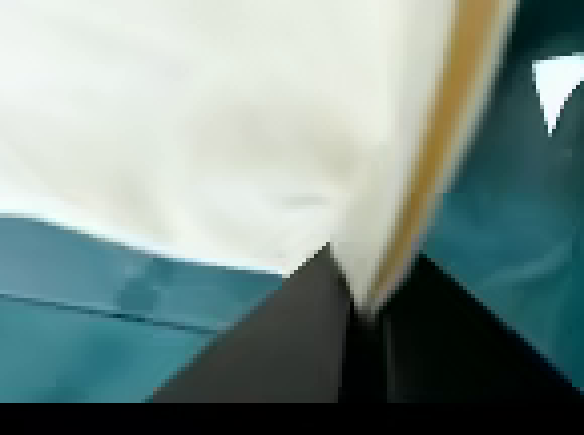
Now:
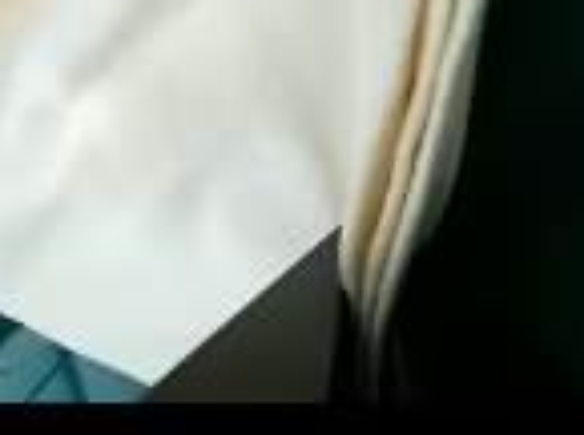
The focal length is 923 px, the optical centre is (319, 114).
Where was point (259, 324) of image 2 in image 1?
on the gripper
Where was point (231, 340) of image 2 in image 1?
on the gripper
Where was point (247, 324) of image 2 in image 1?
on the gripper
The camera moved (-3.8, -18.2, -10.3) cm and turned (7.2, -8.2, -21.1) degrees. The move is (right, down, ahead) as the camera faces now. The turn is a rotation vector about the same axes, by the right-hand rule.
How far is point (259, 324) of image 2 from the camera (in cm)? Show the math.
In image 1: it moves with the camera, so can't triangulate
Depth by eye ≈ 12.4 cm
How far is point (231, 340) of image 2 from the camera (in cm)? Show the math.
In image 1: it moves with the camera, so can't triangulate
Depth by eye ≈ 11.9 cm
